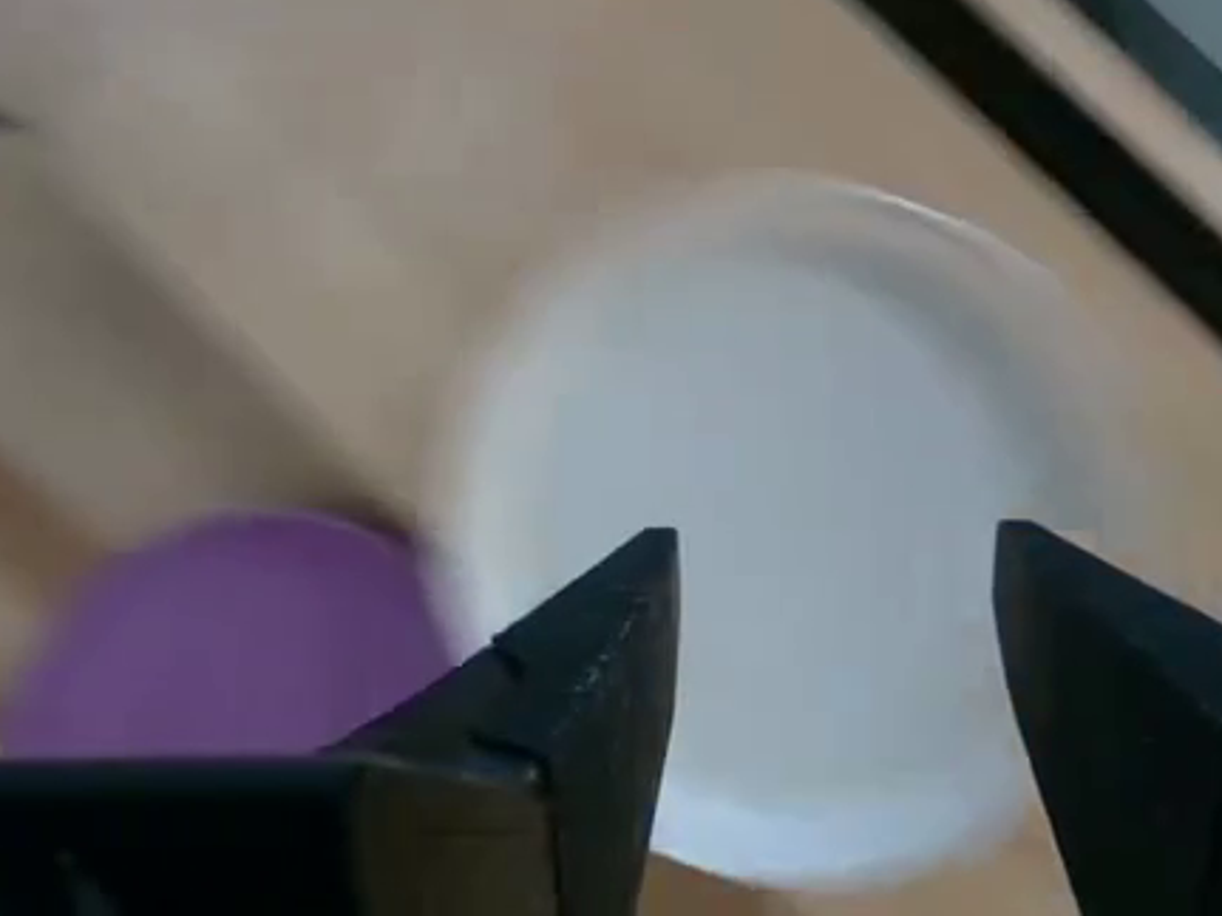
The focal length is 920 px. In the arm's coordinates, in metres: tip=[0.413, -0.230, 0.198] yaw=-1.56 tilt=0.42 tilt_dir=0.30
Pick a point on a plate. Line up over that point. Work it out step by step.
Plate: pixel (778, 463)
Spot straight below the gripper: (858, 496)
Offset right in the picture: about -0.023 m
Offset up in the picture: about 0.009 m
Picture right, in the arm's axes = (cos(yaw), sin(yaw)) = (cos(-1.56), sin(-1.56)) = (0.011, -1.000)
Picture up, in the arm's axes = (-sin(yaw), cos(yaw)) = (1.000, 0.011)
Move = offset right * picture right + offset up * picture up = -0.023 * (0.011, -1.000) + 0.009 * (1.000, 0.011) = (0.009, 0.023) m
Target = tip + move = (0.413, -0.230) + (0.009, 0.023) = (0.422, -0.207) m
Distance to move = sqrt(0.009^2 + 0.023^2) = 0.025 m
Lined up before the move (within 0.02 m)? 0.025 >= 0.02, so no
